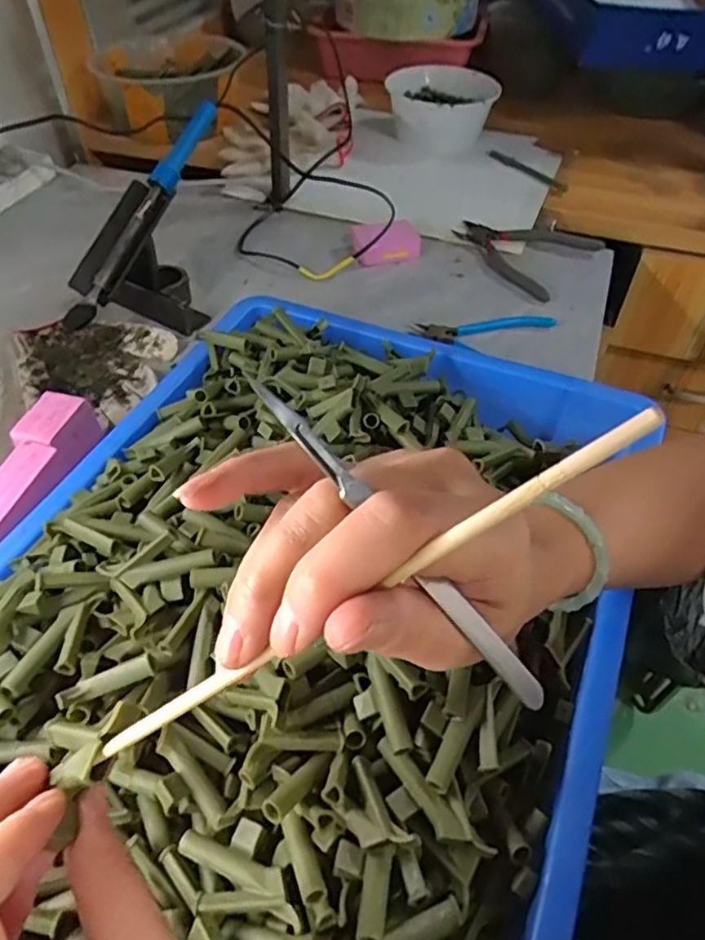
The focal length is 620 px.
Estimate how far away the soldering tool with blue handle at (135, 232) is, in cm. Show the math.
Edges: (201, 102), (191, 334)
Physical size parallel to the image plane: about 23.7 cm
Apparent size = sqrt((201 - 191)^2 + (334 - 102)^2) = 232 px
Depth = focal length * physical size / apparent size = 620 * 23.7 / 232 = 63.3 cm
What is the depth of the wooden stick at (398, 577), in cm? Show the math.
Edges: (101, 758), (661, 414)
Physical size parallel to the image plane: about 17.4 cm
Apparent size = sqrt((661 - 101)^2 + (758 - 414)^2) = 657 px
Depth = focal length * physical size / apparent size = 620 * 17.4 / 657 = 16.4 cm
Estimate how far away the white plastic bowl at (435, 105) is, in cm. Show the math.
Edges: (385, 88), (501, 88)
Physical size parallel to the image plane: about 18.5 cm
Apparent size = 501 - 385 = 116 px
Depth = focal length * physical size / apparent size = 620 * 18.5 / 116 = 98.9 cm
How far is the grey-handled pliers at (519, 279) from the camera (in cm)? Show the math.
Edges: (465, 221), (597, 251)
Physical size parallel to the image plane: about 16.8 cm
Apparent size = sqrt((597 - 465)^2 + (251 - 221)^2) = 135 px
Depth = focal length * physical size / apparent size = 620 * 16.8 / 135 = 77.2 cm
